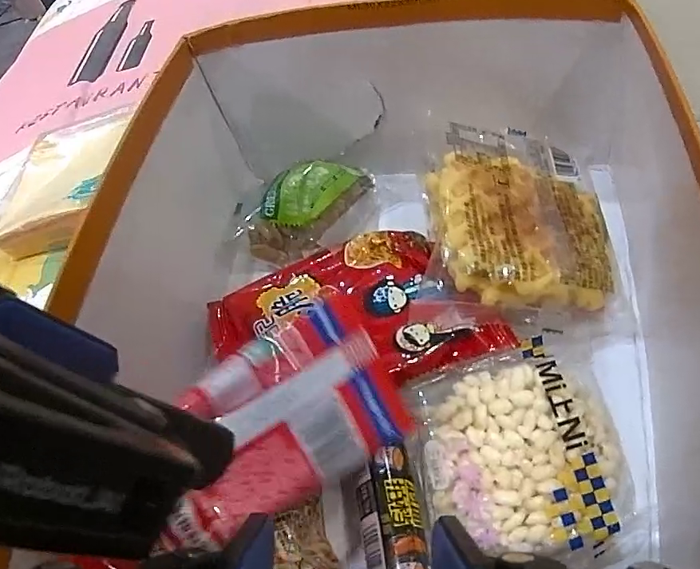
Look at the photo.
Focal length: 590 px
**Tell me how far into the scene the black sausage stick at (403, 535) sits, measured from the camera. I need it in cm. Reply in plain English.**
The distance from the camera to the black sausage stick at (403, 535) is 19.6 cm.

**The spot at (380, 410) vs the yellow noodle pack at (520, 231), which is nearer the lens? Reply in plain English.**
Of the spot at (380, 410) and the yellow noodle pack at (520, 231), the lower depth value goes to the spot at (380, 410).

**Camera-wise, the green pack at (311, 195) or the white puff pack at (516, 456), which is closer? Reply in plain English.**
Between the white puff pack at (516, 456) and the green pack at (311, 195), the nearer to the camera turns out to be the white puff pack.

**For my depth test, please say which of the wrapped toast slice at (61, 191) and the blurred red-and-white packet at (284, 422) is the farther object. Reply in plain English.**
Of the wrapped toast slice at (61, 191) and the blurred red-and-white packet at (284, 422), the more remote from the camera is the wrapped toast slice.

